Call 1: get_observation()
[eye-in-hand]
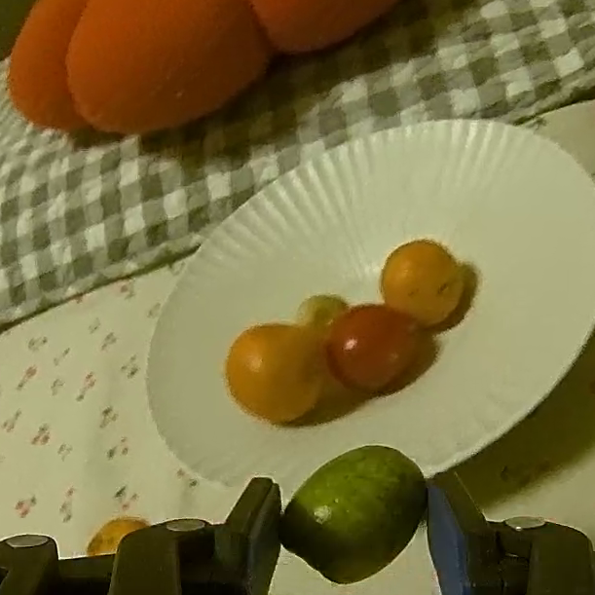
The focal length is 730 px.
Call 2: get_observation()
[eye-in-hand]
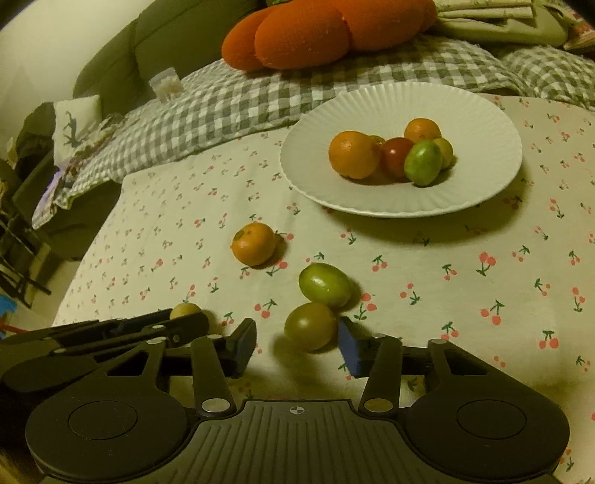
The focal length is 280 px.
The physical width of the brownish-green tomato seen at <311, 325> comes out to three centimetres.
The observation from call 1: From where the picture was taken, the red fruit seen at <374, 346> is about twenty-nine centimetres away.
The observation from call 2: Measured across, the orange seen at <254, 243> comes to three centimetres.
